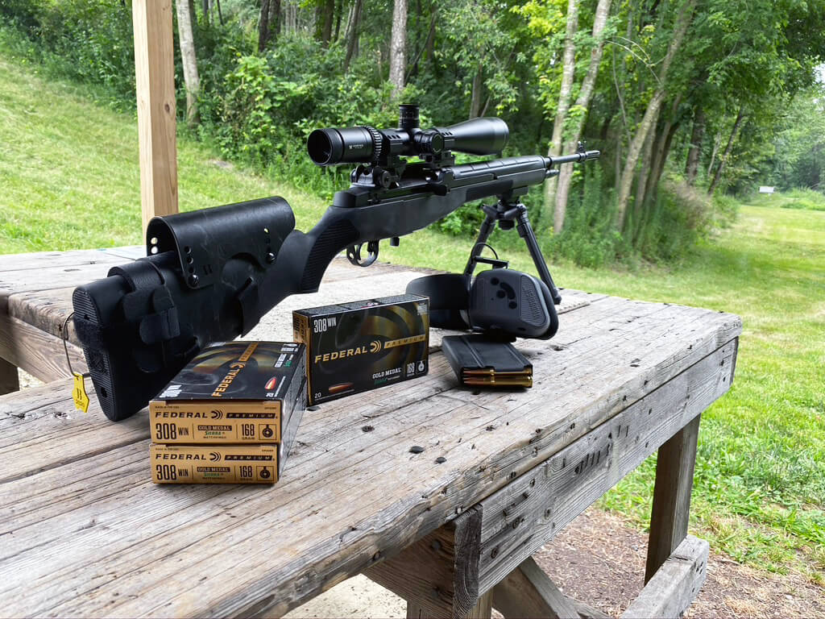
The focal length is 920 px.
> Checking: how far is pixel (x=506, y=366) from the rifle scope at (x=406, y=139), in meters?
0.324
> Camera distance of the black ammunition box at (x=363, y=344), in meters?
1.027
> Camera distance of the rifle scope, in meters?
1.178
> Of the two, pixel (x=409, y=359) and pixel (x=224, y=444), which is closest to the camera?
pixel (x=224, y=444)
